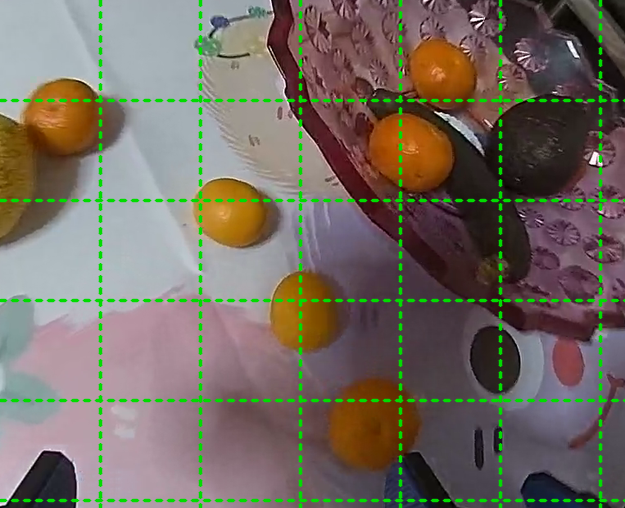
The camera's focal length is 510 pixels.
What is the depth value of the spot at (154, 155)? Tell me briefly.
Close to 25.0 centimetres.
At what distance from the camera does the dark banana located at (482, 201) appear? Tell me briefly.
I'd estimate 26.5 centimetres.
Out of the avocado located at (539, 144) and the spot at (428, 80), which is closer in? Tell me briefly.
The avocado located at (539, 144) is nearer the lens.
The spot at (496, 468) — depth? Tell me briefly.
Looks like 25.2 centimetres.
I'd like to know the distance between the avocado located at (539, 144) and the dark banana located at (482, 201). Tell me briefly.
roughly 4.8 centimetres
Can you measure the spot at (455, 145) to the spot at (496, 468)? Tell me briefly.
~18.2 centimetres
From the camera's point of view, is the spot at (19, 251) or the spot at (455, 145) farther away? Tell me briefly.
The spot at (455, 145) is farther.
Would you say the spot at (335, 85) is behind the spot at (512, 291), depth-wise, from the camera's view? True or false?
true
